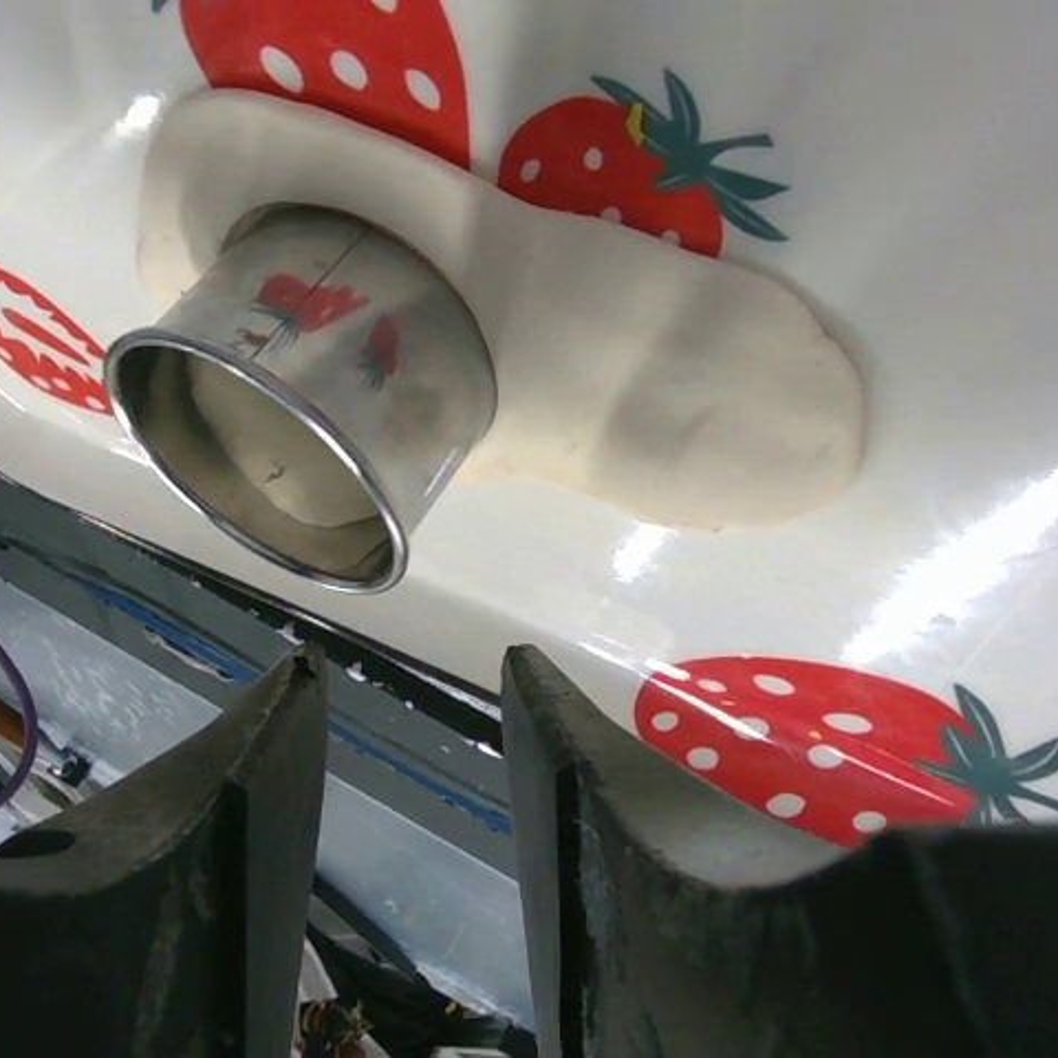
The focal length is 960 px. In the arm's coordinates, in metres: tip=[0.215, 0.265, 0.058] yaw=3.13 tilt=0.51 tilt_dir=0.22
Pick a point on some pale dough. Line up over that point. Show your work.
Pale dough: at (673, 369)
Where the gripper would land: (538, 453)
Gap right in the picture ≈ 0.019 m
Gap up in the picture ≈ 0.029 m
Picture right, in the arm's axes = (cos(yaw), sin(yaw)) = (cos(3.13), sin(3.13)) = (-1.000, 0.012)
Picture up, in the arm's axes = (-sin(yaw), cos(yaw)) = (-0.012, -1.000)
Move = gap right × picture right + gap up × picture up = 0.019 × (-1.000, 0.012) + 0.029 × (-0.012, -1.000) = (-0.019, -0.029) m
Goal = tip + move = (0.215, 0.265) + (-0.019, -0.029) = (0.196, 0.236) m
Distance to move = √((-0.019)² + (-0.029)²) = 0.035 m
Already lined up (within 0.02 m)? 0.035 ≥ 0.02, so no
